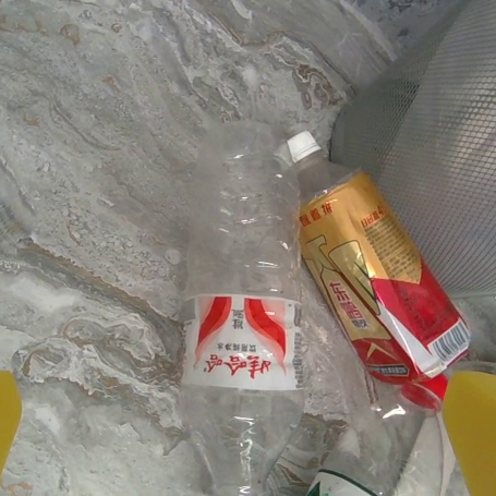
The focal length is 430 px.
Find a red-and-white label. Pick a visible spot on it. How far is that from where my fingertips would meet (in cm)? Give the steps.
Where the fingertips would meet: at (230, 395), depth ~ 9.3 cm
Red-and-white label: at (242, 338), depth ~ 21.5 cm
Ahead = object depth - fingertip depth = 21.5 - 9.3 = 12.2 cm
Right of the fingertips ~ 0.8 cm
Down from the fingertips ~ 1.7 cm
Distance = sqrt(ahead**2 + right**2 + down**2) = sqrt(12.2**2 + 0.8**2 + 1.7**2) = 12.3 cm
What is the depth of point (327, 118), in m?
0.380
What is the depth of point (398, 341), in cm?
26.5
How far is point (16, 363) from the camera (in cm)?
22.1
